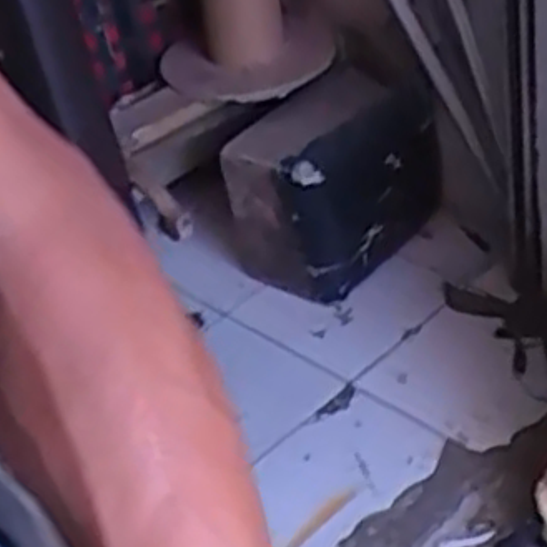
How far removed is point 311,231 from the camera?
1.645 meters

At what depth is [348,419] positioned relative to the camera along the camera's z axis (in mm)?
1547

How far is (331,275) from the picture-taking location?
5.580 ft

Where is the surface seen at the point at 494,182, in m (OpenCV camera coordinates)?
(0.354, -0.147, 1.679)

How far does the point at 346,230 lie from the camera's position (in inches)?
66.41

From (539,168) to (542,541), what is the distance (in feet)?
1.774

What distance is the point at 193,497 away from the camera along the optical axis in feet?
1.092

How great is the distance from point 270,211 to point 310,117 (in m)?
0.157

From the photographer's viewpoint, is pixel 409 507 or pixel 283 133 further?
pixel 283 133

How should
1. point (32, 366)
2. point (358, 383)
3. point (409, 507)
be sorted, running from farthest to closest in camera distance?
point (358, 383) → point (409, 507) → point (32, 366)

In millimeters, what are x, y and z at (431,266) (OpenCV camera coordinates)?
(266, -11, 1766)

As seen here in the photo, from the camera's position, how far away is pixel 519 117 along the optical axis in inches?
59.81

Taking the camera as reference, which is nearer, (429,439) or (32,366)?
(32,366)

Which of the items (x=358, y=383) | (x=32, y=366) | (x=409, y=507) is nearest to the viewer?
(x=32, y=366)

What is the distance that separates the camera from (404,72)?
66.36 inches

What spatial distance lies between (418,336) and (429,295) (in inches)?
3.62

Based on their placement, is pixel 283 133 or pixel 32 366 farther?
pixel 283 133

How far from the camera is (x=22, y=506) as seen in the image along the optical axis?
3.614 feet

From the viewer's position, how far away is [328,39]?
5.481ft

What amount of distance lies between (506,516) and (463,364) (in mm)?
288

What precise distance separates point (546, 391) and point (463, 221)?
41.6 cm

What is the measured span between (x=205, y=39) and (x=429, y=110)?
0.376 meters

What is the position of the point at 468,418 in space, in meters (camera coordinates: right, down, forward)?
(0.278, 0.207, 1.486)
